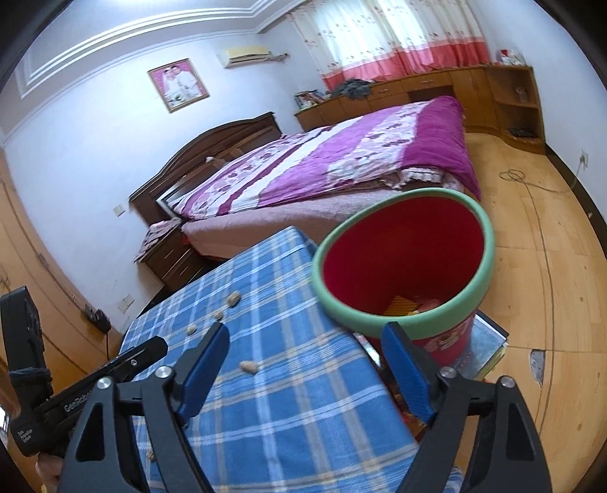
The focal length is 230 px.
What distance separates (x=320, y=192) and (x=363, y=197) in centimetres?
18.4

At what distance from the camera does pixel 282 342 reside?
27.8 centimetres

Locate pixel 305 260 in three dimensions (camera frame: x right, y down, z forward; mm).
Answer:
(1, -5, 393)

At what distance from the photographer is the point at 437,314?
185 mm

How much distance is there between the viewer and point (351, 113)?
8.358ft

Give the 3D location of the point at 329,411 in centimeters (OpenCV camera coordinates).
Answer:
(2.4, 13.8, 18.6)

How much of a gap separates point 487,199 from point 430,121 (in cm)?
62.8

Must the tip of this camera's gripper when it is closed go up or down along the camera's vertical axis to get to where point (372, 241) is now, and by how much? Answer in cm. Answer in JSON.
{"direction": "up", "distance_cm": 7.5}

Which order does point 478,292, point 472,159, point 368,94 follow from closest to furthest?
point 478,292 < point 472,159 < point 368,94

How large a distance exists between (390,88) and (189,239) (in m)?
2.743

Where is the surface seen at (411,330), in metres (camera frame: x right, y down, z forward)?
(0.100, 0.063, 0.196)

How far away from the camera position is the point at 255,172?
178.2 cm

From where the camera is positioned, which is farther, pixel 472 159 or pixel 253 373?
pixel 472 159

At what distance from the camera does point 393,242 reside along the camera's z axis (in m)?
0.385

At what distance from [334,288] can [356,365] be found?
13.4cm

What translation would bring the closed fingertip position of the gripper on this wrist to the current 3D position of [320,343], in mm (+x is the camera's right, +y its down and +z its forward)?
(17, 54, 124)

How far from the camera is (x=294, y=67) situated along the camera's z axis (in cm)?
268.0

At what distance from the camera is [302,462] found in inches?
6.00

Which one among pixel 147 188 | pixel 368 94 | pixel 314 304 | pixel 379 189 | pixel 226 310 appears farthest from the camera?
pixel 368 94

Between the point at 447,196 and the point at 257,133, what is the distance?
276.3cm

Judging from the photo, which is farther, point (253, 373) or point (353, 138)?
point (353, 138)

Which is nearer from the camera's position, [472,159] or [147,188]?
[472,159]

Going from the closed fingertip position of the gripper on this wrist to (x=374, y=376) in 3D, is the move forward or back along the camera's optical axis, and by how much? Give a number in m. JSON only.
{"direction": "forward", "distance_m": 0.068}

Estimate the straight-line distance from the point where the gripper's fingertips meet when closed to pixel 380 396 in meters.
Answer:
0.117

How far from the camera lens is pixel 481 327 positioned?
1.137ft

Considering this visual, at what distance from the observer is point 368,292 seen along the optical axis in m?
0.413

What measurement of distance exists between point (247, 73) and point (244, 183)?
212.6 centimetres
